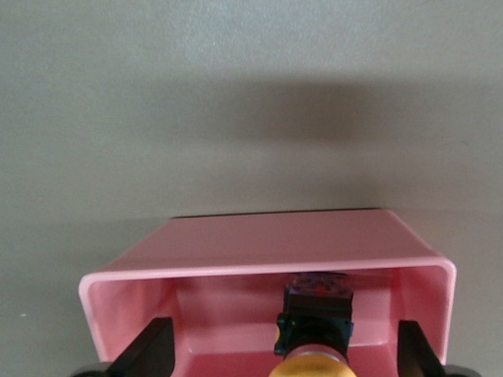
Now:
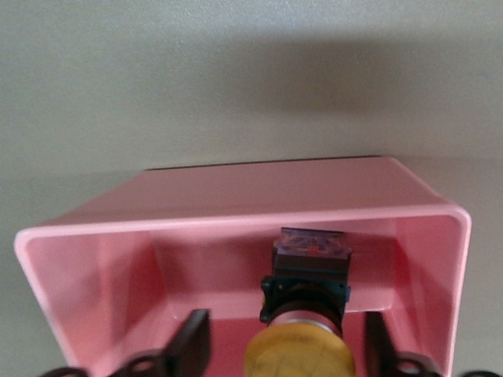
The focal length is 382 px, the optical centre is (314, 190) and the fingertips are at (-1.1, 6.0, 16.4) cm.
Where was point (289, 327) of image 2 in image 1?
[304, 358]
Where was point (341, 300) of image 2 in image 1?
[345, 335]
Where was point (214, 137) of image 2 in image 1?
[229, 187]
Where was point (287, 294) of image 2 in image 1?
[300, 330]
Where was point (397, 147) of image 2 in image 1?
[392, 200]
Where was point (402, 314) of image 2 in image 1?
[397, 348]
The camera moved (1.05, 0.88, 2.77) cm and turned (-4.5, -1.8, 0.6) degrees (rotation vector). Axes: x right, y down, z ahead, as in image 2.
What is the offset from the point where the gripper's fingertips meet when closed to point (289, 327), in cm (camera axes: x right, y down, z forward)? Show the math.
In image 1: (304, 358)
Lens distortion: small
Corrected for the turn = (304, 358) rotated by (4.5, 1.8, -0.6) degrees = (318, 323)
Parallax in x = 318 - 289 = 29 px
Pixels from centre = 318 - 314 = 4 px
Depth = (focal length × move right - pixels from centre × move ahead) / parallax = (382 × 1.05 - 4 × 2.77) / 29 = (401.1 - 11.08) / 29 = 390.02 / 29 = 13.4 cm
Right of the camera = (x - centre x) × depth / focal length = (289 - 314) × 13.4 / 382 = -0.9 cm
Down from the camera = (y - centre y) × depth / focal length = (327 - 190) × 13.4 / 382 = 4.8 cm
From the fingertips = (right, down, depth) - fingertips = (-0.9, 4.8, 13.4) - (-1.1, 6.0, 16.4) = (0.2, -1.2, -3.0) cm
If I closed now, would that point be between the fingertips? maybe
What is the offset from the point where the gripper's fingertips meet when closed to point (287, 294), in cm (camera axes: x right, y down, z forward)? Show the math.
In image 1: (300, 330)
Lens distortion: small
Corrected for the turn = (300, 330) rotated by (4.5, 1.8, -0.6) degrees = (313, 297)
Parallax in x = 313 - 287 = 26 px
Pixels from centre = 313 - 314 = -1 px
Depth = (focal length × move right - pixels from centre × move ahead) / parallax = (382 × 1.05 - (-1) × 2.77) / 26 = (401.1 - (-2.77)) / 26 = 403.87 / 26 = 15.5 cm
Right of the camera = (x - centre x) × depth / focal length = (287 - 314) × 15.5 / 382 = -1.1 cm
Down from the camera = (y - centre y) × depth / focal length = (294 - 190) × 15.5 / 382 = 4.2 cm
From the fingertips = (right, down, depth) - fingertips = (-1.1, 4.2, 15.5) - (-1.1, 6.0, 16.4) = (0.0, -1.8, -0.9) cm
If I closed now, would that point be between the fingertips? no
